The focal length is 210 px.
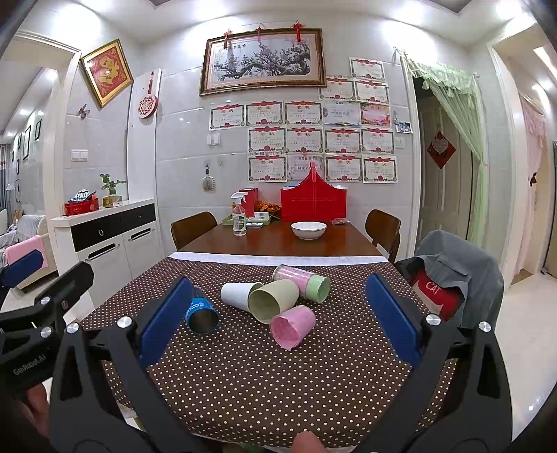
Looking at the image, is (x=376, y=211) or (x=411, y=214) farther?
(x=411, y=214)

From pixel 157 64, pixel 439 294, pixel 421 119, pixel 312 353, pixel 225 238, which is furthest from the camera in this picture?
pixel 421 119

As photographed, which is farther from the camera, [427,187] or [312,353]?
[427,187]

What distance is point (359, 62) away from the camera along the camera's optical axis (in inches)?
50.22

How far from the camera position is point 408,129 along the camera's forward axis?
1343mm

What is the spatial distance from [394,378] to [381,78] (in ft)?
5.864

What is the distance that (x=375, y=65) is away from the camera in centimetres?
126.2

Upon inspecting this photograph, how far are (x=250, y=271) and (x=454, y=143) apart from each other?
2.303 m

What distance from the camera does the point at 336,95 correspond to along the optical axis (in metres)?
1.356

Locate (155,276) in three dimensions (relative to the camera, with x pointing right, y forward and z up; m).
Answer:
(-0.399, 0.585, -0.196)

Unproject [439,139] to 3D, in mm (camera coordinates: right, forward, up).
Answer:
(1768, 1787, 835)

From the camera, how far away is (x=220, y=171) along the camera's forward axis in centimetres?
154.0

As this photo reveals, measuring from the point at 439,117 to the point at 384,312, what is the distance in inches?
102.94

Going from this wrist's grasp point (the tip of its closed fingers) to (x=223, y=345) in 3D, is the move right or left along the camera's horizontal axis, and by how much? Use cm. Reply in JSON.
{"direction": "left", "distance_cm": 10.6}

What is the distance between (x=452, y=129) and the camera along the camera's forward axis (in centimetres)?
157.3

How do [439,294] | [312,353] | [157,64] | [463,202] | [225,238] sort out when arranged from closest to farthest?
[312,353] → [439,294] → [225,238] → [157,64] → [463,202]

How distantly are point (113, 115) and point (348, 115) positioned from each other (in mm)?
1950

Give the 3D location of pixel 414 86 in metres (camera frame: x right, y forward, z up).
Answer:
(1.164, 1.346, 1.121)

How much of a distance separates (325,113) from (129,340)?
1.589 m

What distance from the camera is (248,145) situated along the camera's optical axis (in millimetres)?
1488

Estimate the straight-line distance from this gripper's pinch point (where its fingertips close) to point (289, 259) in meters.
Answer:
0.633

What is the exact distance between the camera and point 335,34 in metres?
1.238

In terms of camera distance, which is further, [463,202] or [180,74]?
[463,202]

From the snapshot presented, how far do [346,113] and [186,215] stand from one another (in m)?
1.466

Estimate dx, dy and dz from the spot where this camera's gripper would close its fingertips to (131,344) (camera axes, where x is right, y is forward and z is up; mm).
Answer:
(-57, -74, -12)

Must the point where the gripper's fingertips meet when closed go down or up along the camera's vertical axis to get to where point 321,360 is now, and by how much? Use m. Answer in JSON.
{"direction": "down", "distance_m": 0.208}

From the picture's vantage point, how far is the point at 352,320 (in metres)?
0.396
